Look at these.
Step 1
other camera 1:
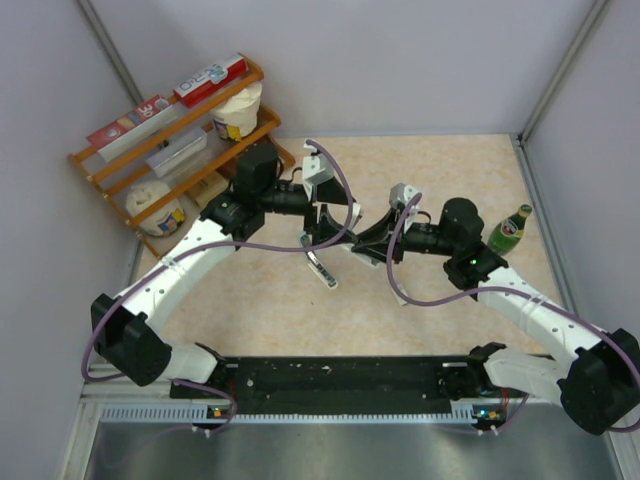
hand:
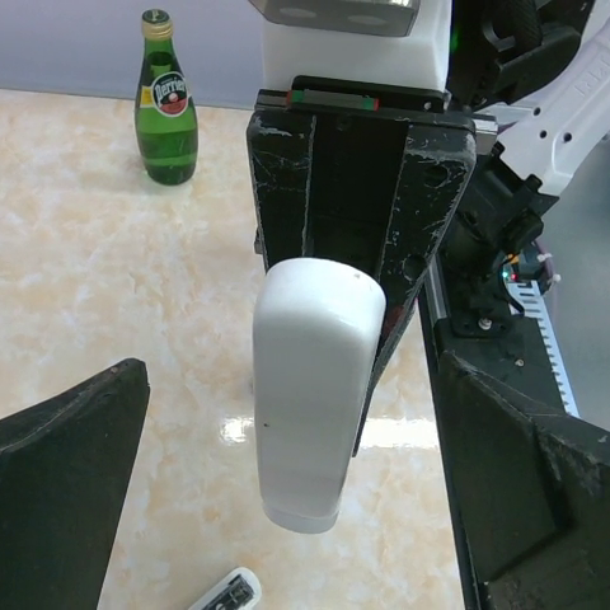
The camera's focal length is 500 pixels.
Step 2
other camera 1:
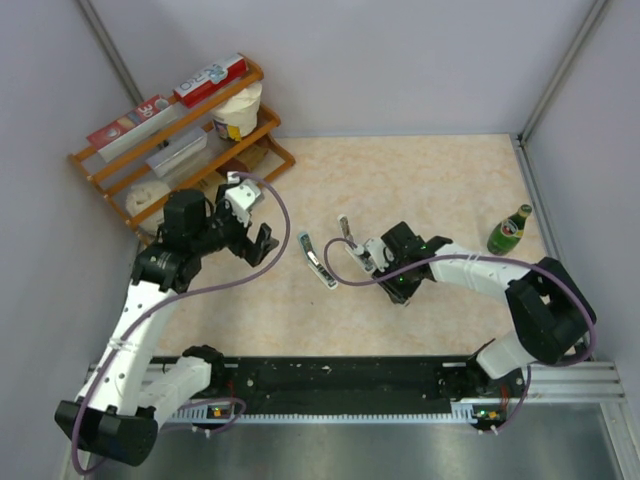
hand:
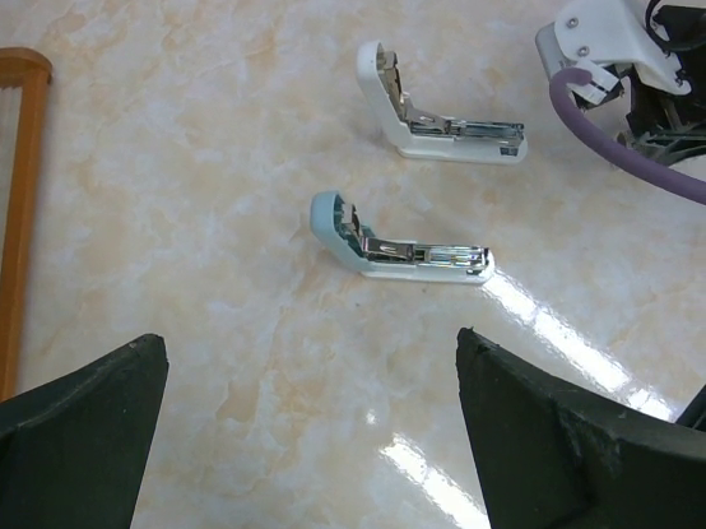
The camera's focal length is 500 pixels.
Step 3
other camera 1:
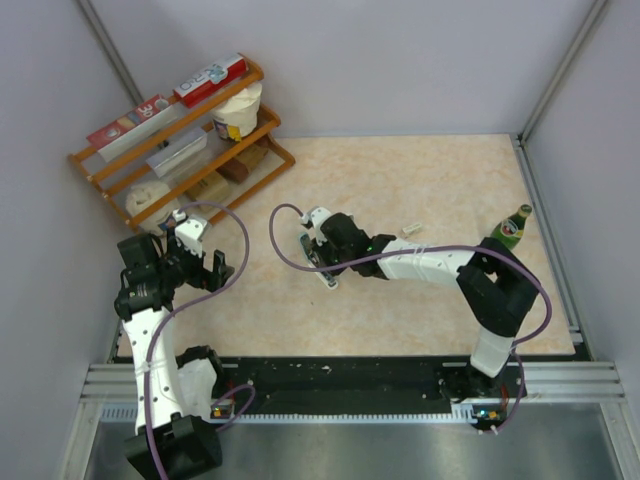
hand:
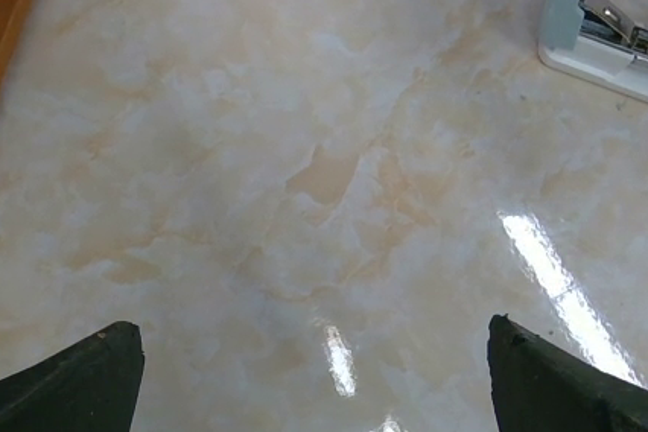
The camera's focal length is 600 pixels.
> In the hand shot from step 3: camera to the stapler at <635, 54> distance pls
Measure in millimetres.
approximately 303 millimeters
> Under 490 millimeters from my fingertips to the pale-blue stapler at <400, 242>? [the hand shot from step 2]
yes
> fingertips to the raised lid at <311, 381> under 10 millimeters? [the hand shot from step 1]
no
